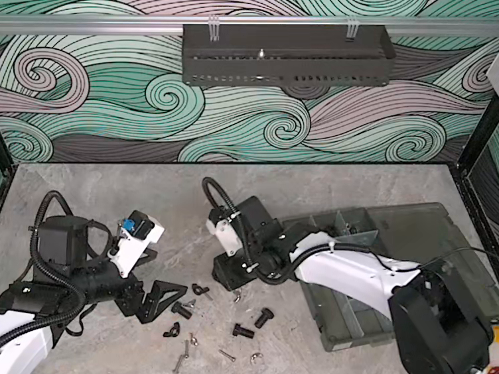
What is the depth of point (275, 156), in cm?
127.9
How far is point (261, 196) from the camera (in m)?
1.176
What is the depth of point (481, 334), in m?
0.544
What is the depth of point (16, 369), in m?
0.509
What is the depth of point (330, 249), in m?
0.641
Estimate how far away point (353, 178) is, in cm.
121.4
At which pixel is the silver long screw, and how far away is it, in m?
(187, 343), 0.929 m
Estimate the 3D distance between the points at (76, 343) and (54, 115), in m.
0.549
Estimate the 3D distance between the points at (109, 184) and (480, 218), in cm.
92.2
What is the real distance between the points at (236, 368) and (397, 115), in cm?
71.5
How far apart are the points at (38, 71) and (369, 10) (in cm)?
71.5
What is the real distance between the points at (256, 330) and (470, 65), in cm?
74.5
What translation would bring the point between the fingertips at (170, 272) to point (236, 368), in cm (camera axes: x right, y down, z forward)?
11.3, 19.5, 11.1
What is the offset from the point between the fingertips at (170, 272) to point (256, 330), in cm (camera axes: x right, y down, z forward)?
15.4, 13.6, 15.6
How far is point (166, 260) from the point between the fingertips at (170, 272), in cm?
26.7
